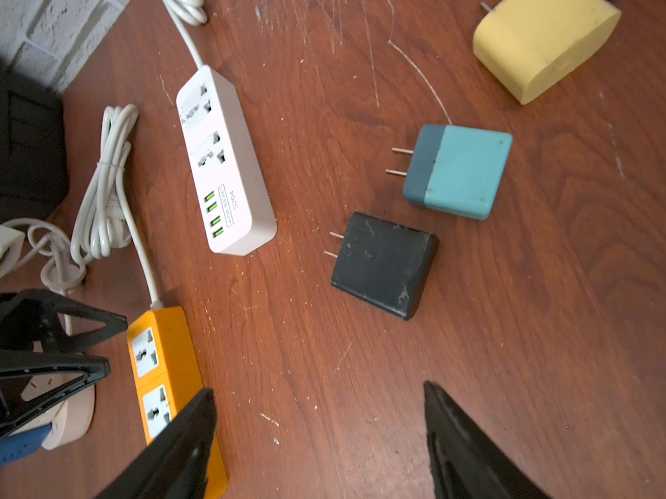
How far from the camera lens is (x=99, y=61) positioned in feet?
1.336

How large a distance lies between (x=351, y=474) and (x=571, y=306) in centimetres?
16.0

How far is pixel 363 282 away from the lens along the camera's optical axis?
163 millimetres

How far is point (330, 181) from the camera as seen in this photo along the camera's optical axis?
208 millimetres

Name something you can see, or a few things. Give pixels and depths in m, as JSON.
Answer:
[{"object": "white socket strip", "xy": [223, 164], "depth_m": 0.220}, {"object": "yellow plug", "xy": [542, 43], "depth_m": 0.133}, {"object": "teal plug", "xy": [456, 171], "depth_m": 0.145}, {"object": "black plug", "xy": [383, 265], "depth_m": 0.158}, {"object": "orange socket strip", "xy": [177, 329], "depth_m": 0.262}]

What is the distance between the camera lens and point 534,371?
0.479ft

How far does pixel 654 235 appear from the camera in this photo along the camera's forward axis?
130 mm

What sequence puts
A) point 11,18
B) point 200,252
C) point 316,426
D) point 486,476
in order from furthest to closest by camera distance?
point 11,18, point 200,252, point 316,426, point 486,476

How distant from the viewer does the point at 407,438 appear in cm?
17.2

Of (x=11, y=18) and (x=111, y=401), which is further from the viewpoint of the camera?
(x=11, y=18)

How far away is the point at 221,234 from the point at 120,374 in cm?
23.9

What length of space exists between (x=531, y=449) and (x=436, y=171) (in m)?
0.140

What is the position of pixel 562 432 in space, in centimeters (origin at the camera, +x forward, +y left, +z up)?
(14.0, -11.1, -8.3)

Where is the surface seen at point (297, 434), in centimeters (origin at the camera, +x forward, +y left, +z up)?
(20.7, 2.7, -12.7)

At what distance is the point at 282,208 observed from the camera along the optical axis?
22.7 centimetres

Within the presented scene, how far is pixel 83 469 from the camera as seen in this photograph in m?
0.339

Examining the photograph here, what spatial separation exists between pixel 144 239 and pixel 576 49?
0.384 m

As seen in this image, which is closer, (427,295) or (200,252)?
(427,295)
